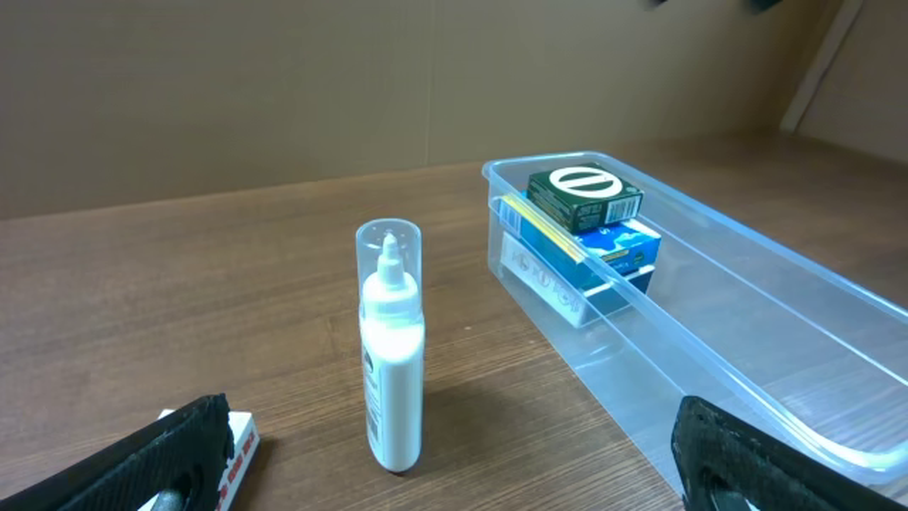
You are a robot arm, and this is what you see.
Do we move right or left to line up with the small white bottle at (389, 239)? Hmm, left.
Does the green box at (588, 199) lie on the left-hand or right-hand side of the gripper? Right.
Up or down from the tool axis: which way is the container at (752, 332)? Shift down.
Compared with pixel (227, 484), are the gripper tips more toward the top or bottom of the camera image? The gripper tips are closer to the top edge than pixel (227, 484).
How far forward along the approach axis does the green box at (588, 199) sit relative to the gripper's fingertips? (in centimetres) 25.1 centimetres ahead.
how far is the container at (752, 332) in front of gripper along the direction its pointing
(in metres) 0.203 metres.
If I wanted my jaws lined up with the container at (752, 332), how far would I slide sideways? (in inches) My estimate is 8.5 inches right.
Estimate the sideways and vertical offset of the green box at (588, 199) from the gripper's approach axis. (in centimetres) Go 9.8 centimetres right and 3.9 centimetres down.
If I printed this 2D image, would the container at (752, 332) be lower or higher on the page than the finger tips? The container at (752, 332) is higher in the 2D image.
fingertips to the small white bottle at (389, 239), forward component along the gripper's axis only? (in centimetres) Around 11.5 centimetres to go.
